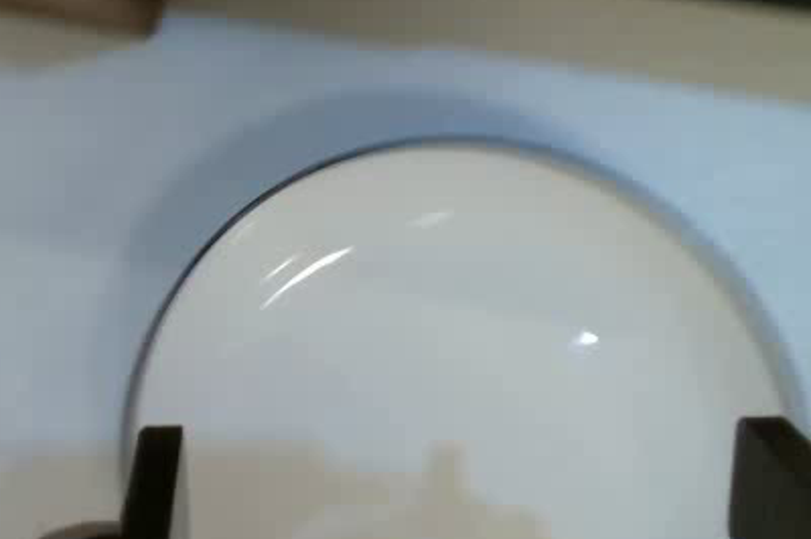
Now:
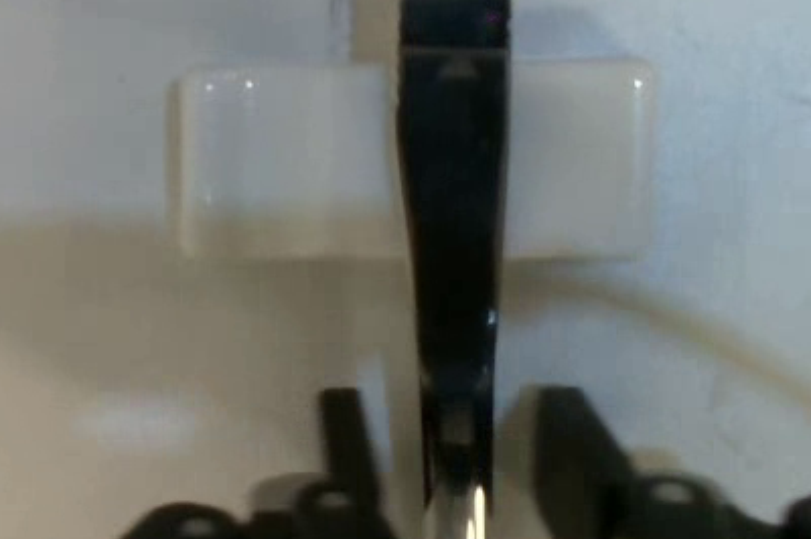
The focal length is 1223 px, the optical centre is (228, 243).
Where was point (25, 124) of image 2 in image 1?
out of view
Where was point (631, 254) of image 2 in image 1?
out of view
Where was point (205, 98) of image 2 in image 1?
out of view
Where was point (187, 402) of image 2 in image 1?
out of view
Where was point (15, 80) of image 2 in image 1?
out of view
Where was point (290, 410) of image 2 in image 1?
out of view
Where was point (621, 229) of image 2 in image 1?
out of view
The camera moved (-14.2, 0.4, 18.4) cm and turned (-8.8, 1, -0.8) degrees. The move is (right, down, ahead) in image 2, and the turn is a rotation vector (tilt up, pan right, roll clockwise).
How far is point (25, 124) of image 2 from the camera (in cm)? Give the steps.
Same point in image 1: out of view, so can't triangulate
Estimated depth: about 20.6 cm
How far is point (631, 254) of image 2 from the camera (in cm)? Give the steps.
Same point in image 1: out of view, so can't triangulate
Estimated depth: about 19.1 cm
